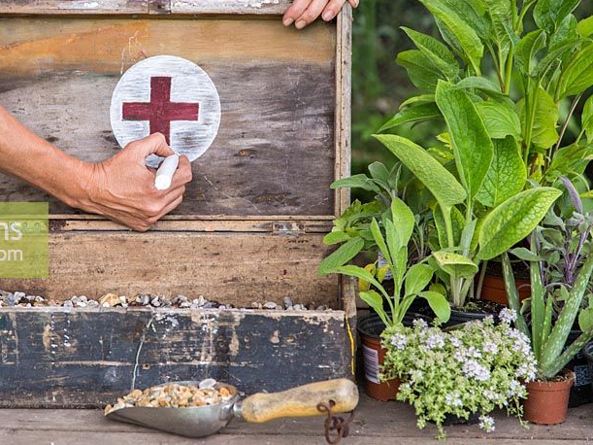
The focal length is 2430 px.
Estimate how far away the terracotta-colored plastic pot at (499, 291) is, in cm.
277.7
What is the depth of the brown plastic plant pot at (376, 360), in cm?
269.6
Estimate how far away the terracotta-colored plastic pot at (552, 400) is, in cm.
263.4
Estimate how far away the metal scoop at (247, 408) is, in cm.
257.0
